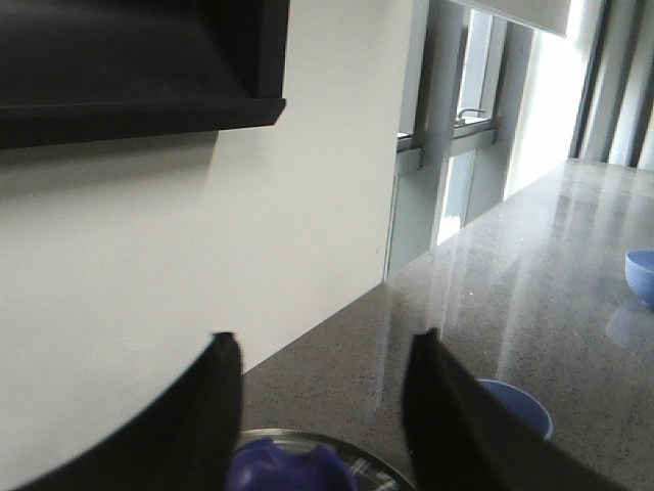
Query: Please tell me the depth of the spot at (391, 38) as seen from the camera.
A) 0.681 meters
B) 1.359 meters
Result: A
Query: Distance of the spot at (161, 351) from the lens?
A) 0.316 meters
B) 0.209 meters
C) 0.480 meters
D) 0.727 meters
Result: C
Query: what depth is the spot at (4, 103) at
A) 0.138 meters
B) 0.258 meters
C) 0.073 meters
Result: B
